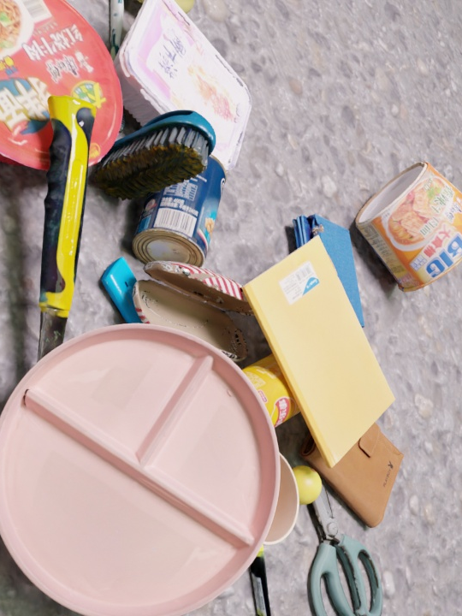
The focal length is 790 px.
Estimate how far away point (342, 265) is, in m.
0.938
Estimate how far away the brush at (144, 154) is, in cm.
75.0
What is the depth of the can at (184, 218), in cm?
79.5
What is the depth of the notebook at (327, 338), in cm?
82.0
